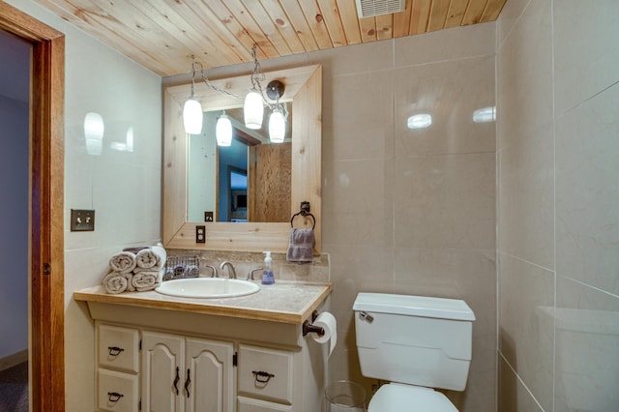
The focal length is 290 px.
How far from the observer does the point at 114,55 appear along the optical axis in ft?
5.21

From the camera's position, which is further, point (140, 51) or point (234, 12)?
point (140, 51)

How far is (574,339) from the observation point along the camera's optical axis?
76cm

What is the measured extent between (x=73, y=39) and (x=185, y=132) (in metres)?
0.66

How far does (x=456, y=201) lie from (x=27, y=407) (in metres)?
2.85

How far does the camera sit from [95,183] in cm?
146

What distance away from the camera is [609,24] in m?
0.63

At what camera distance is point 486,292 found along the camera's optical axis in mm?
1352

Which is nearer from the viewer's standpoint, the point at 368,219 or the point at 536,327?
the point at 536,327

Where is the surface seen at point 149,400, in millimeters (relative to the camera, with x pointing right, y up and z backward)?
(-740, -901, -1324)

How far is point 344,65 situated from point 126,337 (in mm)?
1767

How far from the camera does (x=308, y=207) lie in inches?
61.9

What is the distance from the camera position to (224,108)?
5.89ft

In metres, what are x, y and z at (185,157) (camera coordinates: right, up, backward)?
(-0.80, 0.32, -1.85)

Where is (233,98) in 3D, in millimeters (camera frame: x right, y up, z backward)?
(-468, 665, -1766)

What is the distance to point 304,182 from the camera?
159cm

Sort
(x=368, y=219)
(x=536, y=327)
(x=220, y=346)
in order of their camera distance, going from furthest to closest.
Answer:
(x=368, y=219) → (x=220, y=346) → (x=536, y=327)

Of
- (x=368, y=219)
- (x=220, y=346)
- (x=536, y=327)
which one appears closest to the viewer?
(x=536, y=327)

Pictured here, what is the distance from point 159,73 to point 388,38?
1.44m

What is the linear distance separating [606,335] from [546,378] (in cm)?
37

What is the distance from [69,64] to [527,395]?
2376mm

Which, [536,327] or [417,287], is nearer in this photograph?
[536,327]

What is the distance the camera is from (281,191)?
5.46 feet
